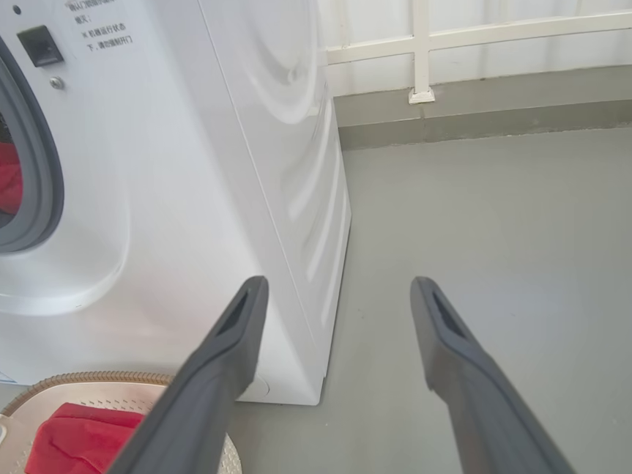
From where this photo was taken, how far away is the low grey kerb at (556, 105), in cm? Digits only.

76.5

How far into the scene is the white railing at (424, 31), counting from the camera, in cm? Digits only.

78.2

closest to cam between the spot at (488, 111) and the spot at (203, 48)?

spot at (203, 48)

For this image, determine the depth of the spot at (622, 35). (Unit: cm) Digits only.

80.0

In terms of depth, which comes first from the camera: the spot at (554, 51) or the spot at (190, 110)?

spot at (190, 110)

Between the white railing at (424, 31) and the spot at (56, 277), how far is it, in cm? Digits only.

82.8

